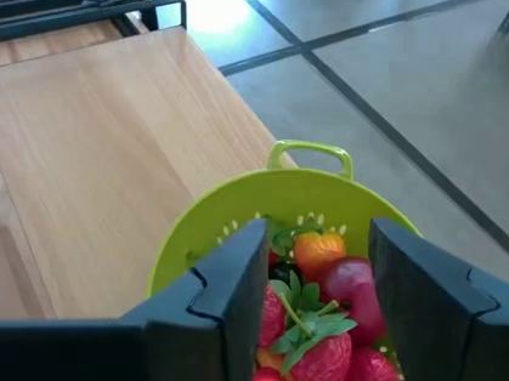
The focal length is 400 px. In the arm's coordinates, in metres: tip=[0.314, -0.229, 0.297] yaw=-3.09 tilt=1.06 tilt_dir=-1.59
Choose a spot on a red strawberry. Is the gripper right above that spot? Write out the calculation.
Red strawberry: pixel (320, 370)
Where the gripper would land: (280, 344)
Gap right in the picture ≈ 0.017 m
Gap up in the picture ≈ -0.012 m
Picture right, in the arm's axes = (cos(yaw), sin(yaw)) = (cos(-3.09), sin(-3.09)) = (-0.999, -0.052)
Picture up, in the arm's axes = (-sin(yaw), cos(yaw)) = (0.052, -0.999)
Move = gap right × picture right + gap up × picture up = 0.017 × (-0.999, -0.052) + (-0.012) × (0.052, -0.999) = (-0.018, 0.011) m
Target = tip + move = (0.314, -0.229) + (-0.018, 0.011) = (0.296, -0.218) m
Distance to move = √((-0.018)² + 0.011²) = 0.021 m
Lined up (within 0.02 m)? 0.021 ≥ 0.02, so no
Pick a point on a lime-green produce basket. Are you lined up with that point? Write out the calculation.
Lime-green produce basket: pixel (284, 193)
Where the gripper would land: (280, 344)
Gap right in the picture ≈ 0.002 m
Gap up in the picture ≈ 0.090 m
Picture right, in the arm's axes = (cos(yaw), sin(yaw)) = (cos(-3.09), sin(-3.09)) = (-0.999, -0.052)
Picture up, in the arm's axes = (-sin(yaw), cos(yaw)) = (0.052, -0.999)
Move = gap right × picture right + gap up × picture up = 0.002 × (-0.999, -0.052) + 0.090 × (0.052, -0.999) = (0.003, -0.090) m
Target = tip + move = (0.314, -0.229) + (0.003, -0.090) = (0.317, -0.319) m
Distance to move = √(0.003² + (-0.090)²) = 0.090 m
Lined up (within 0.02 m)? 0.090 ≥ 0.02, so no
